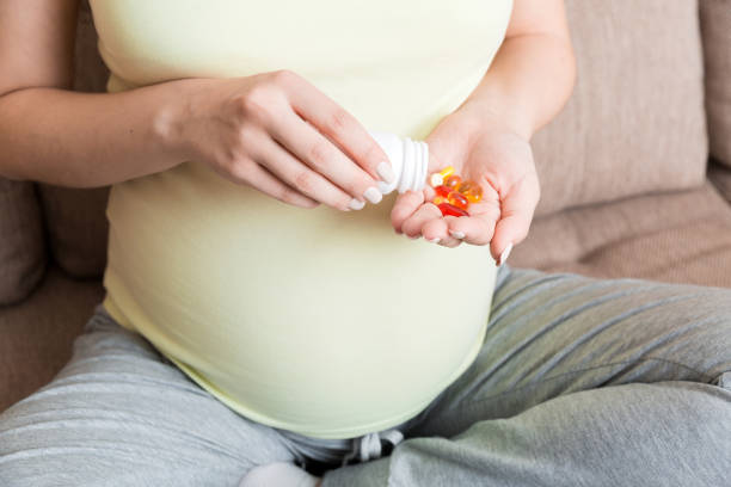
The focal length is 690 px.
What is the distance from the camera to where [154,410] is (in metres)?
0.71

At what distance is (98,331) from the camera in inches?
32.9

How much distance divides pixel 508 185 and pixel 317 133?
0.67ft

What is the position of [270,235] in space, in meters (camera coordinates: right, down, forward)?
(-0.09, -0.01, 0.66)

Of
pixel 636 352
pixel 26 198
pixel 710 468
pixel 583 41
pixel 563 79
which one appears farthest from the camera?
pixel 583 41

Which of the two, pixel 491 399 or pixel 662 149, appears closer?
pixel 491 399

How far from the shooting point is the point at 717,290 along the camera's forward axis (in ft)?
2.62

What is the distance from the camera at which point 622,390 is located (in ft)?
2.18

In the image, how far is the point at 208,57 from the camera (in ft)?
2.03

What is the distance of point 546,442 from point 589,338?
0.17 meters

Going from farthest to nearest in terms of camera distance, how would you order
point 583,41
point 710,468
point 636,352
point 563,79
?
point 583,41
point 563,79
point 636,352
point 710,468

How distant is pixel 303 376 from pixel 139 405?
0.56ft

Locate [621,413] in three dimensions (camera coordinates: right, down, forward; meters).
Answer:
(0.23, 0.16, 0.63)

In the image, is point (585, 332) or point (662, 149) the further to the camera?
point (662, 149)

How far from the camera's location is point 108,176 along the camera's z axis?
0.68 meters

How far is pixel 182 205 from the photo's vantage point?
68 centimetres

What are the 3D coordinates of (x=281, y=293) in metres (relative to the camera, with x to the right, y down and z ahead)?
(-0.08, 0.05, 0.67)

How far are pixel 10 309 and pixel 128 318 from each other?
14.9 inches

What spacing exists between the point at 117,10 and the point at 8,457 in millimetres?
410

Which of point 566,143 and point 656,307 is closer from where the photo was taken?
point 656,307

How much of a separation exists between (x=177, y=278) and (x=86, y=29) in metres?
0.46

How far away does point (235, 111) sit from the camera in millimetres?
535

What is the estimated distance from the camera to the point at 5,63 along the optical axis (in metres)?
0.69
